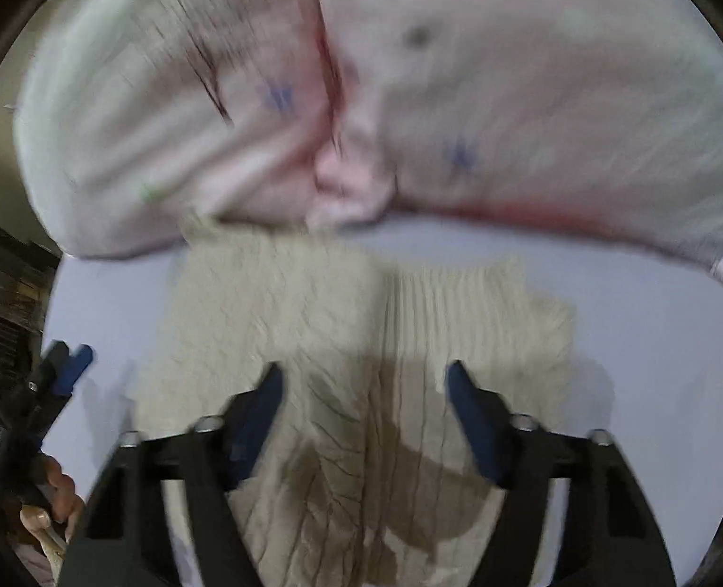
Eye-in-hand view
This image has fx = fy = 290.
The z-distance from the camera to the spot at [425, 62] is 11.6 cm.
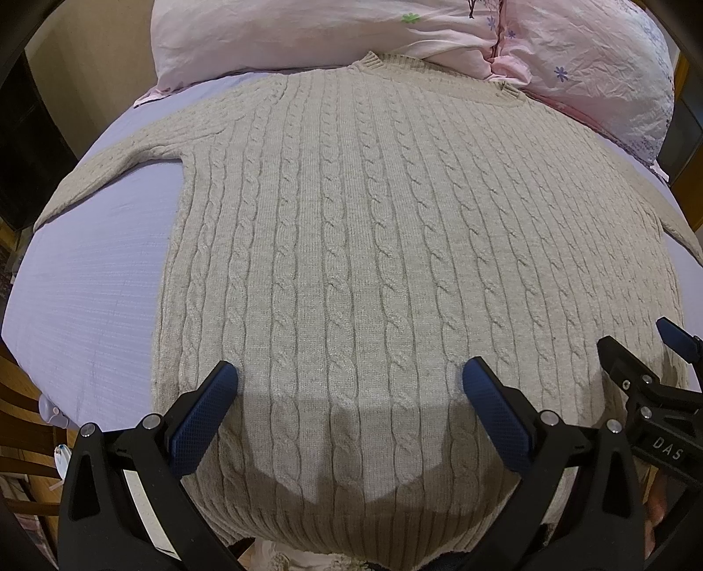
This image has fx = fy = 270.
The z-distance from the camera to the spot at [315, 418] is 10.3 cm.
